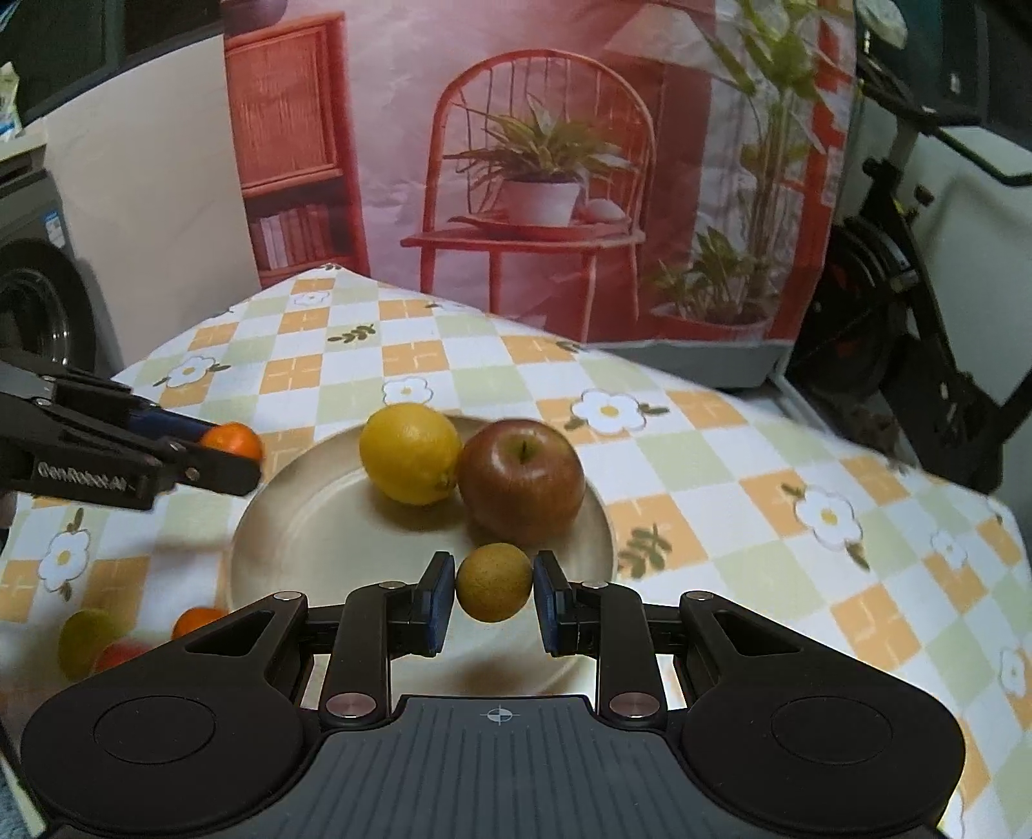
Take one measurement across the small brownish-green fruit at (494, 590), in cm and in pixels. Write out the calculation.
Real size ≈ 2.3 cm
Opposite edges: (494, 543), (494, 623)
Size in the image = 623 - 543 = 80 px
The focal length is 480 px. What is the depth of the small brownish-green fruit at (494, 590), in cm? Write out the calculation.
Distance = focal length · real size / size in the image = 480 · 2.3 / 80 = 13.8 cm
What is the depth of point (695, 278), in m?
0.918
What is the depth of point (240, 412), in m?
0.356
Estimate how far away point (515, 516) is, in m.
0.225
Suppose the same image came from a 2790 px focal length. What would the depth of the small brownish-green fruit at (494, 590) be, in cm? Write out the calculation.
Distance = focal length · real size / size in the image = 2790 · 2.3 / 80 = 80.2 cm
